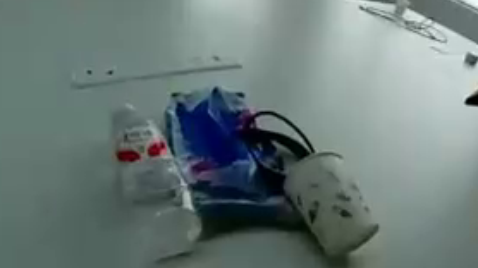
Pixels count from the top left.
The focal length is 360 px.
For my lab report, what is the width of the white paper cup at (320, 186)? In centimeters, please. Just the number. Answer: 5.4
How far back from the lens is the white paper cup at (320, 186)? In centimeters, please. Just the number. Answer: 32.1
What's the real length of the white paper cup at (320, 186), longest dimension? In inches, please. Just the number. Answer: 3.7
